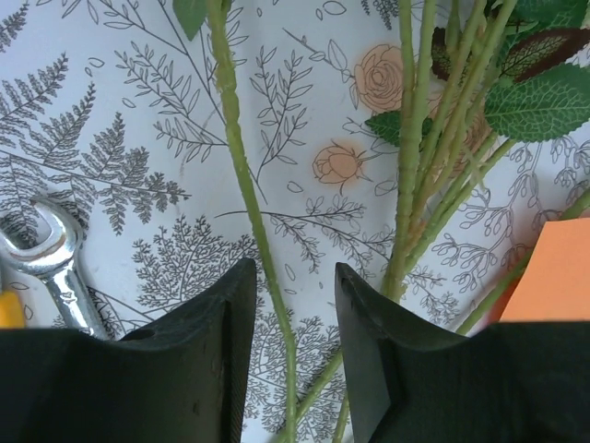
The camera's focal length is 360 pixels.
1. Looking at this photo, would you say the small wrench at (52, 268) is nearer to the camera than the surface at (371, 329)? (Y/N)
N
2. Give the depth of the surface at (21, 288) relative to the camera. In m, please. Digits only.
0.147
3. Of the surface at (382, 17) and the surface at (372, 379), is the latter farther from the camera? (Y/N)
N
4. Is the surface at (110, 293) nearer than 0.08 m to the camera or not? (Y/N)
N
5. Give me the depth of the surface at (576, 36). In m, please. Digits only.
0.128
